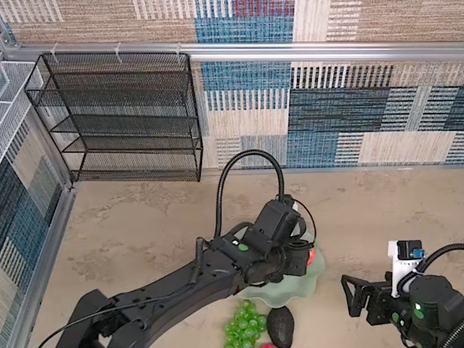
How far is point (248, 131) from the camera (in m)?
1.174
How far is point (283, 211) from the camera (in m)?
0.668
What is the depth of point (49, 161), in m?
1.182
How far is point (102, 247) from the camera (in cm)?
107.9
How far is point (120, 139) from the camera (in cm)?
117.7
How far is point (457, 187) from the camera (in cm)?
119.8
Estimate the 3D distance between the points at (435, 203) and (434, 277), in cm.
59.8
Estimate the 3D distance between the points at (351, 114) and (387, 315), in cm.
61.5
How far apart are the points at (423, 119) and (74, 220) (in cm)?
96.4
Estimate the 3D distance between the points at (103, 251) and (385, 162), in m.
0.820
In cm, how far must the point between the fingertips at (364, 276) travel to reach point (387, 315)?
11.1
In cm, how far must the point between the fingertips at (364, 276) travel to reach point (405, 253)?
13.6
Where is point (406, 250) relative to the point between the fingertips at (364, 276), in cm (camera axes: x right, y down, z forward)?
3.6, -5.8, -12.1
